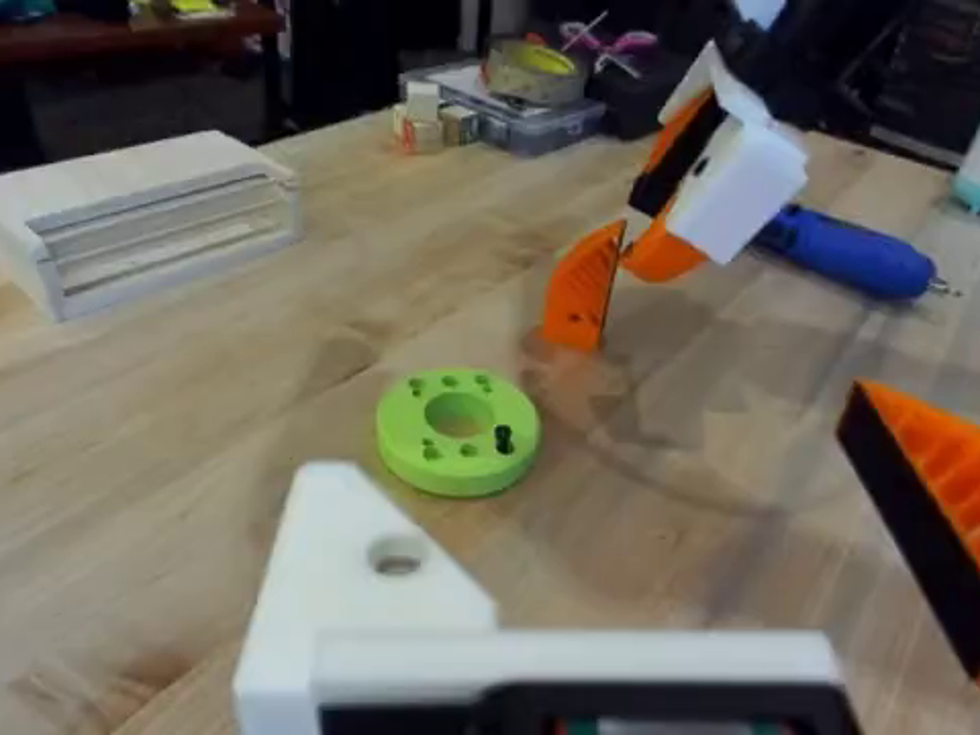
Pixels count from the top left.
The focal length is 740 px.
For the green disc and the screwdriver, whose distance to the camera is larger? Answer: I think the screwdriver.
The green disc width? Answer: That'd be about 8 cm.
